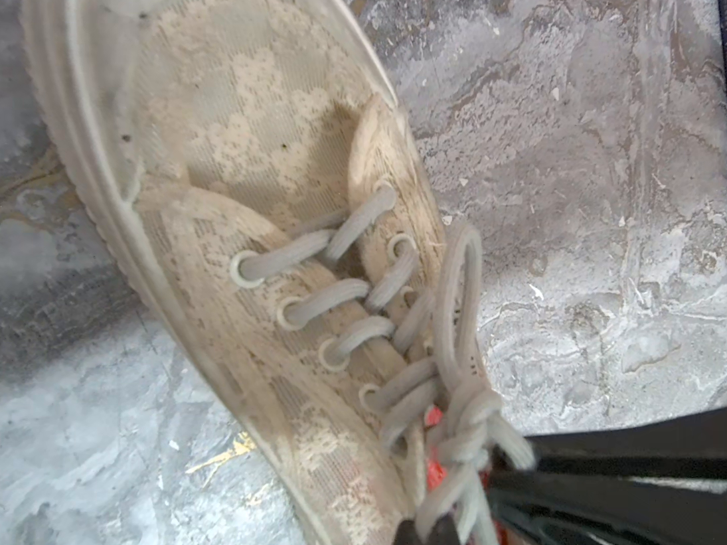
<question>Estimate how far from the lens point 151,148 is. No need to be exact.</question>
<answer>roughly 11 cm</answer>
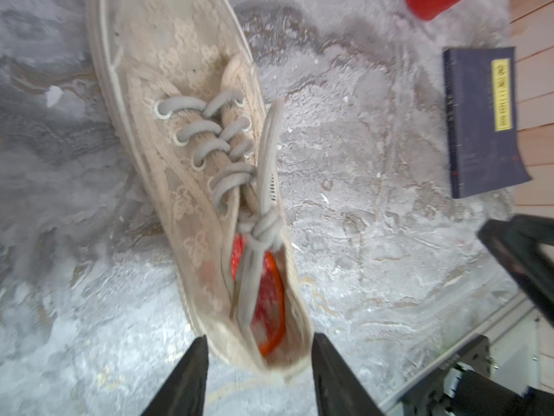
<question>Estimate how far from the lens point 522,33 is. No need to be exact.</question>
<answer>roughly 45 cm</answer>
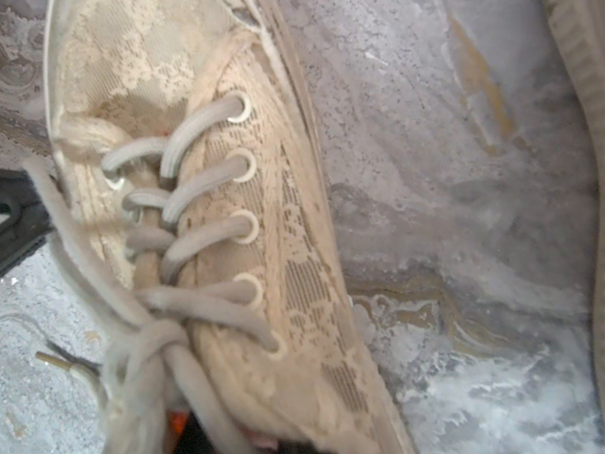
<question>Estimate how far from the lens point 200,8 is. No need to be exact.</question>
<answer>roughly 11 cm</answer>
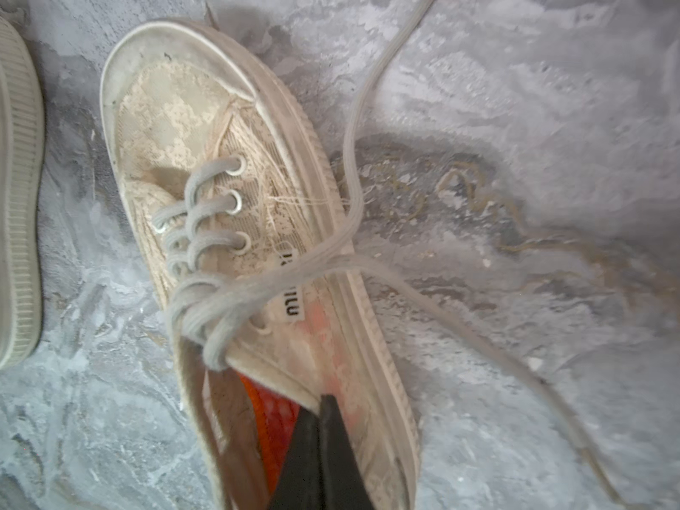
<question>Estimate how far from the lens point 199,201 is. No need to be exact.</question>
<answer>roughly 12 cm</answer>
